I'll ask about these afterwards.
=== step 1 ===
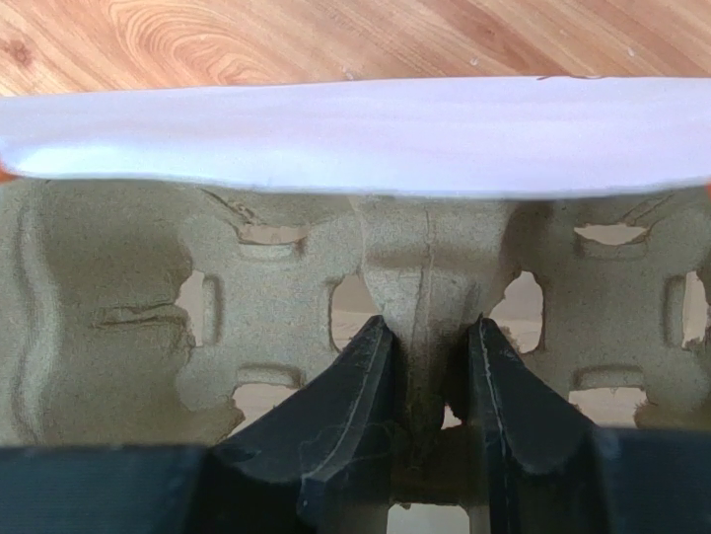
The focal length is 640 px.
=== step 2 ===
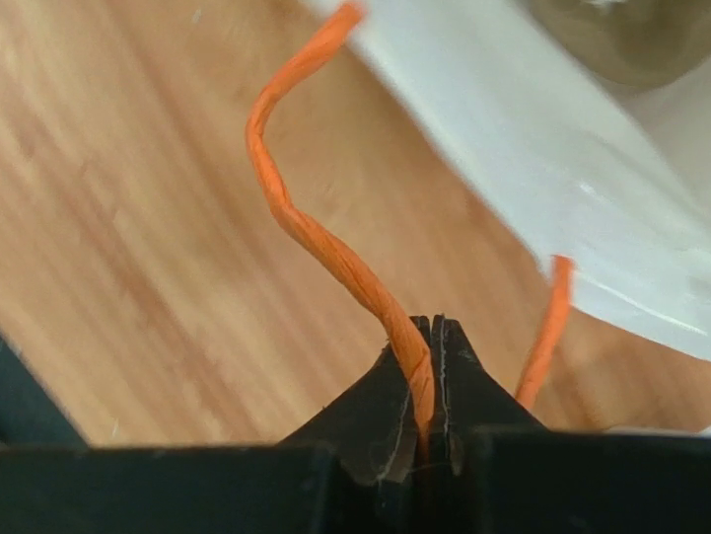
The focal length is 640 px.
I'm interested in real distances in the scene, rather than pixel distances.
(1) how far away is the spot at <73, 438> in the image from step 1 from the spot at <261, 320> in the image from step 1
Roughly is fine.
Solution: 54 millimeters
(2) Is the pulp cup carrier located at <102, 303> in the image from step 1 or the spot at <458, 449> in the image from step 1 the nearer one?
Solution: the spot at <458, 449> in the image from step 1
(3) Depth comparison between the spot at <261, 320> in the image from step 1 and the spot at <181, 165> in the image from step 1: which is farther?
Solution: the spot at <261, 320> in the image from step 1
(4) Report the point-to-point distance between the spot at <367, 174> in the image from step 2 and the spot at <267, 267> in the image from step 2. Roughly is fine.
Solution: 78 millimeters
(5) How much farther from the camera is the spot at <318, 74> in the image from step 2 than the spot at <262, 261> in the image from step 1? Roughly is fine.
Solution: 181 millimeters
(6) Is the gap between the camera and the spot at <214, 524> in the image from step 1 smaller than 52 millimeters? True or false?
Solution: true
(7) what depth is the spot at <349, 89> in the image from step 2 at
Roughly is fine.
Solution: 361 millimeters
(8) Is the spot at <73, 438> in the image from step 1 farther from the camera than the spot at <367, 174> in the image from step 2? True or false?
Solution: false
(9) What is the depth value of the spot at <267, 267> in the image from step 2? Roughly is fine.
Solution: 362 millimeters
